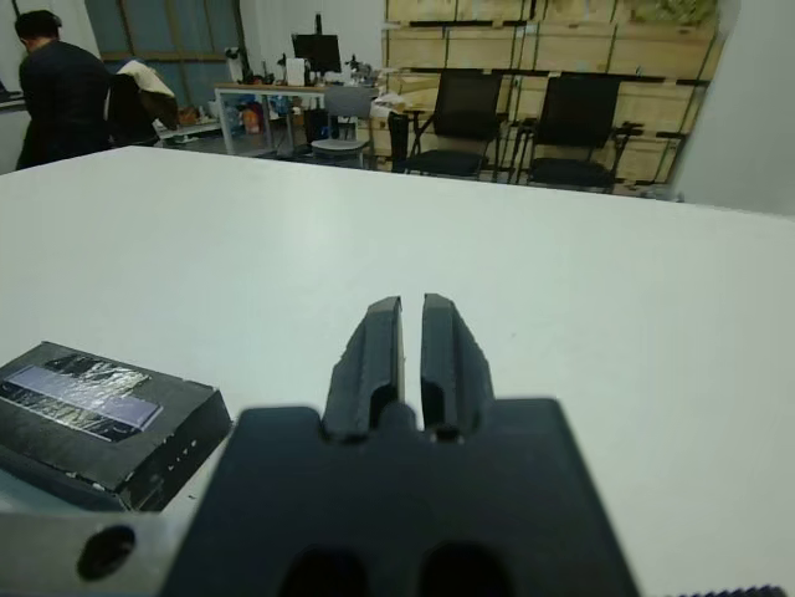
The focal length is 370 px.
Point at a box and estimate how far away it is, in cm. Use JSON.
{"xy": [106, 434], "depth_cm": 14.7}
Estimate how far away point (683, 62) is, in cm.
209.7
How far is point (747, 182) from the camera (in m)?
2.034
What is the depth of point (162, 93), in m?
1.891
